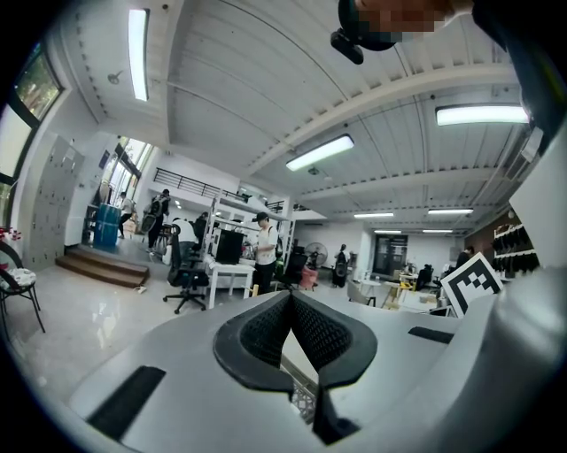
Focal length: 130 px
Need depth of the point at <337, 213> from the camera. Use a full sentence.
The camera is separated from the point at <337, 213> by 5.00 m.
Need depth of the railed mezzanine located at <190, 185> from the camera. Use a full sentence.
The camera is separated from the railed mezzanine located at <190, 185> by 6.08 m.
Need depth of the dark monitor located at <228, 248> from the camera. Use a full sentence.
The camera is separated from the dark monitor located at <228, 248> by 1.73 m.
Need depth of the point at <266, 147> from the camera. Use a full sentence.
The camera is separated from the point at <266, 147> by 2.21 m.
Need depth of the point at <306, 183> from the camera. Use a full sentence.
The camera is separated from the point at <306, 183> by 3.40 m.
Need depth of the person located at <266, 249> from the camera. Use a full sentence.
The camera is separated from the person located at <266, 249> by 2.23 m.
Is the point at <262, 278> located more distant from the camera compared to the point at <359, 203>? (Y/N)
N
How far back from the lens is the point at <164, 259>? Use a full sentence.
The estimated depth of the point at <164, 259> from the camera is 2.03 m.
